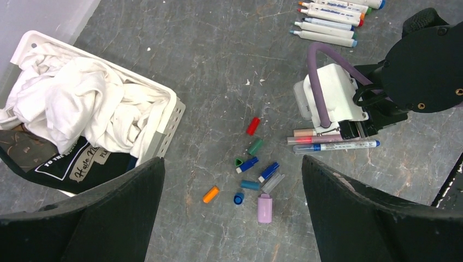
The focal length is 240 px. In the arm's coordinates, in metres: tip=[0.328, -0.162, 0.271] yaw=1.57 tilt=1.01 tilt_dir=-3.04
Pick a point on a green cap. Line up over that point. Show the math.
Green cap: pixel (253, 149)
Spot straight below the gripper: (258, 160)
Gap right in the image ≈ -0.008 m
Gap up in the image ≈ 0.018 m
Image right, in the arm's axes = (cos(yaw), sin(yaw)) = (cos(1.57), sin(1.57)) = (0.001, 1.000)
Image up, in the arm's axes = (-sin(yaw), cos(yaw)) = (-1.000, 0.001)
Move = gap right × image right + gap up × image up = -0.008 × (0.001, 1.000) + 0.018 × (-1.000, 0.001) = (-0.018, -0.008) m
New position = tip + move = (0.328, -0.162) + (-0.018, -0.008) = (0.310, -0.170) m
Length of the move = √((-0.018)² + (-0.008)²) = 0.01970 m
Lined up before moving (within 0.02 m)? 0.01970 < 0.02, so yes
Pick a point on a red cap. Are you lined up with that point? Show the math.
Red cap: pixel (254, 123)
Spot straight below the gripper: (258, 160)
Gap right in the image ≈ -0.005 m
Gap up in the image ≈ 0.064 m
Image right, in the arm's axes = (cos(yaw), sin(yaw)) = (cos(1.57), sin(1.57)) = (0.001, 1.000)
Image up, in the arm's axes = (-sin(yaw), cos(yaw)) = (-1.000, 0.001)
Move = gap right × image right + gap up × image up = -0.005 × (0.001, 1.000) + 0.064 × (-1.000, 0.001) = (-0.064, -0.005) m
New position = tip + move = (0.328, -0.162) + (-0.064, -0.005) = (0.264, -0.167) m
Length of the move = √((-0.064)² + (-0.005)²) = 0.064 m
Lined up (within 0.02 m)? 0.064 ≥ 0.02, so no
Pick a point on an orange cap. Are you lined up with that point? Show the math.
Orange cap: pixel (209, 196)
Spot straight below the gripper: (258, 160)
Gap right in the image ≈ -0.083 m
Gap up in the image ≈ -0.059 m
Image right, in the arm's axes = (cos(yaw), sin(yaw)) = (cos(1.57), sin(1.57)) = (0.001, 1.000)
Image up, in the arm's axes = (-sin(yaw), cos(yaw)) = (-1.000, 0.001)
Move = gap right × image right + gap up × image up = -0.083 × (0.001, 1.000) + (-0.059) × (-1.000, 0.001) = (0.059, -0.083) m
New position = tip + move = (0.328, -0.162) + (0.059, -0.083) = (0.387, -0.245) m
Length of the move = √(0.059² + (-0.083)²) = 0.102 m
Lined up (within 0.02 m)? 0.102 ≥ 0.02, so no
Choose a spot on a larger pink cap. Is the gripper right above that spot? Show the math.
Larger pink cap: pixel (264, 200)
Spot straight below the gripper: (258, 160)
Gap right in the image ≈ 0.009 m
Gap up in the image ≈ -0.064 m
Image right, in the arm's axes = (cos(yaw), sin(yaw)) = (cos(1.57), sin(1.57)) = (0.001, 1.000)
Image up, in the arm's axes = (-sin(yaw), cos(yaw)) = (-1.000, 0.001)
Move = gap right × image right + gap up × image up = 0.009 × (0.001, 1.000) + (-0.064) × (-1.000, 0.001) = (0.064, 0.009) m
New position = tip + move = (0.328, -0.162) + (0.064, 0.009) = (0.392, -0.153) m
Length of the move = √(0.064² + 0.009²) = 0.065 m
Lined up (within 0.02 m)? 0.065 ≥ 0.02, so no
